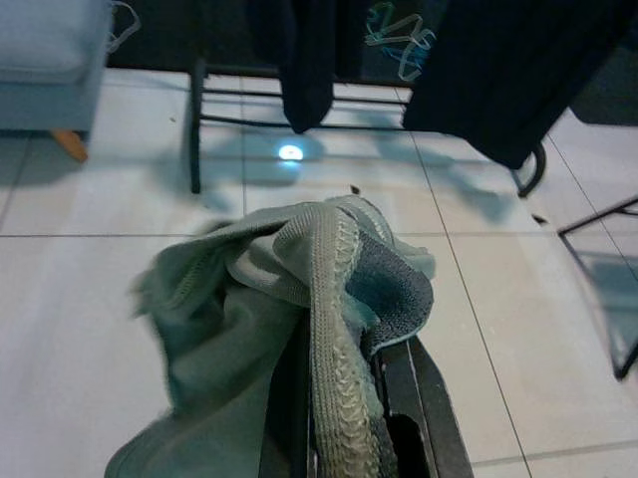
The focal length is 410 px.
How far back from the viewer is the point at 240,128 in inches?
44.39

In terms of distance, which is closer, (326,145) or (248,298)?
(248,298)

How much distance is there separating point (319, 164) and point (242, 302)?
3.312 ft

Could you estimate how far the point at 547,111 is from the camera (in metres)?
0.91

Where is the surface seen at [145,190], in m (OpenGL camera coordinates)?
(-0.428, 0.109, -0.964)

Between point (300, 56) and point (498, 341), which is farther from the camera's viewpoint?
point (498, 341)

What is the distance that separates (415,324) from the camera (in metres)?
0.08

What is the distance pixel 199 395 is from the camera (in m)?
0.13

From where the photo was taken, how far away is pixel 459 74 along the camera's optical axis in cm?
91.8

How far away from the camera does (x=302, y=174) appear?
107.7 cm

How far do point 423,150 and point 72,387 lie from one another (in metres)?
1.04

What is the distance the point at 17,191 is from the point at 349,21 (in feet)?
2.68

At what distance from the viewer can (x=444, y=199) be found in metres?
1.12

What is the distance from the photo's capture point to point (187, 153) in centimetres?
104.8

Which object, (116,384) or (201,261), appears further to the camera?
(116,384)

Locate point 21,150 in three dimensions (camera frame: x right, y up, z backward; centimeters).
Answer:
(-73.0, 20.6, -96.5)

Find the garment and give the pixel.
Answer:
(300, 299)

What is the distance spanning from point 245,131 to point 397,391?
112.5 cm
